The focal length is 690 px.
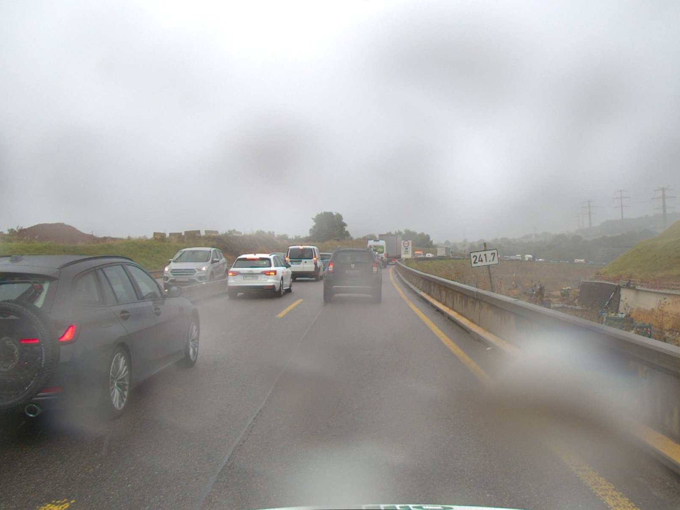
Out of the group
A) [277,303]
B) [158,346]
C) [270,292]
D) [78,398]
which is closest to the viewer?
[78,398]

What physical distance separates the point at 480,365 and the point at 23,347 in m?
5.99

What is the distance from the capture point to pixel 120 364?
20.8 ft

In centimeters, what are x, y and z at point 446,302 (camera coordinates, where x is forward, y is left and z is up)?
(1692, -263, -112)

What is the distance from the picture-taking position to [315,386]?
788cm

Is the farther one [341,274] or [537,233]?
[341,274]

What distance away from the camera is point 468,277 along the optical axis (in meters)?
14.2

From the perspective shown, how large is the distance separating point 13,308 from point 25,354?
388 mm

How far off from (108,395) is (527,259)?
33.8ft

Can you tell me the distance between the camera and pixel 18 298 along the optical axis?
15.5 ft

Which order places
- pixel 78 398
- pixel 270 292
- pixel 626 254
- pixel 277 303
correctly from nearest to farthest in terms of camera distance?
pixel 78 398 < pixel 626 254 < pixel 277 303 < pixel 270 292

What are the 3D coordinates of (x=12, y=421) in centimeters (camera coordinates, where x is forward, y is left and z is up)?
(487, 228, -111)

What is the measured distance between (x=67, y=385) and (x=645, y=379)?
4.30m

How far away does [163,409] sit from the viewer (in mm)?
6614

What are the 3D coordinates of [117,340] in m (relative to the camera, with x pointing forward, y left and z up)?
(5.31, 1.70, -0.62)

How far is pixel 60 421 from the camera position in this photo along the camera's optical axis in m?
5.04

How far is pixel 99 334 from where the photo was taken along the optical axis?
5.17 meters

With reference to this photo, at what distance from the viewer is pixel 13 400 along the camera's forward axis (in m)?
4.87

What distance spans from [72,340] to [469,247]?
10084mm

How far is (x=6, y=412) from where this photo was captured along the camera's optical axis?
189 inches

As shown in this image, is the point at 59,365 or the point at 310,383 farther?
the point at 310,383

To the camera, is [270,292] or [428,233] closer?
[428,233]

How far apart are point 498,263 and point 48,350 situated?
10.6m
